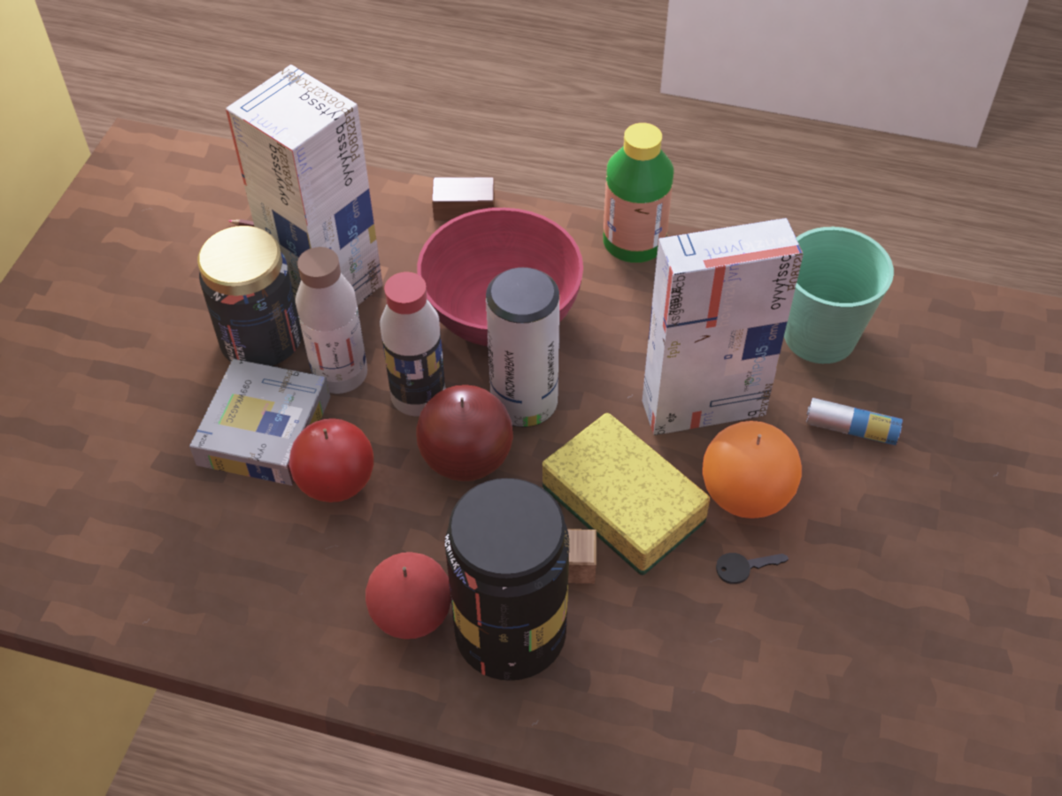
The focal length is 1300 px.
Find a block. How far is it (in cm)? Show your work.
Position in the image: (461, 196)
Edge pixels: (432, 199), (494, 199)
Span in the image = 494 − 432 = 62 px
True span ≈ 5.5 cm
Depth = focal length × true span ÷ span in the image = 1300 × 5.5 ÷ 62 = 115.3 cm
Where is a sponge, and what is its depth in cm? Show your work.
Position in the image: (625, 493)
Edge pixels: (569, 441), (681, 542)
Span in the image = √((681 − 569)² + (542 − 441)²) = 151 px
True span ≈ 11.2 cm
Depth = focal length × true span ÷ span in the image = 1300 × 11.2 ÷ 151 = 96.4 cm
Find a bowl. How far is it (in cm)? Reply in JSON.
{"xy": [488, 253], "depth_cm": 110.9}
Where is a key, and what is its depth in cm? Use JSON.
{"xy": [743, 566], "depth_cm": 94.2}
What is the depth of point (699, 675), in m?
0.895
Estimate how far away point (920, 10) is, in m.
2.224
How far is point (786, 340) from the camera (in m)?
1.071
